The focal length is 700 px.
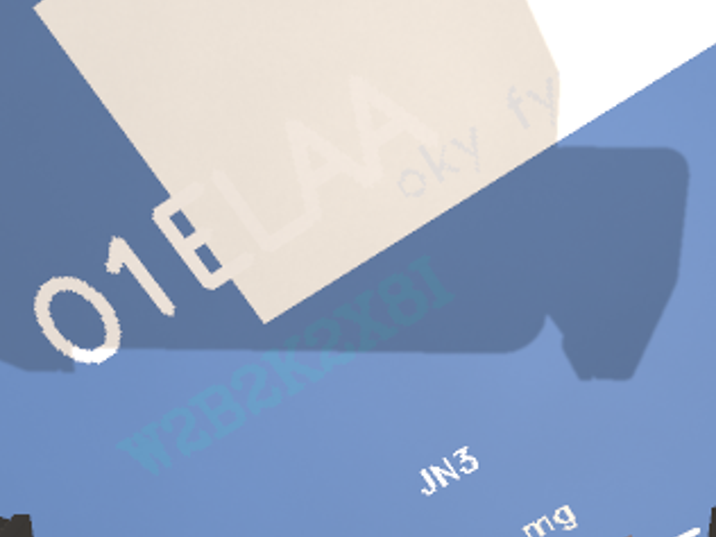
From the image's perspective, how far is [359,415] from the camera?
4.86 inches

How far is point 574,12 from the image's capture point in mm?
103

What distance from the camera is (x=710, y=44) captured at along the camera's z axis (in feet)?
0.34

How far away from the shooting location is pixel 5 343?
0.403 ft

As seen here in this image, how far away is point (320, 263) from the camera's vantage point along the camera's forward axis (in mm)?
116

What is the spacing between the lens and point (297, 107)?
0.358 feet
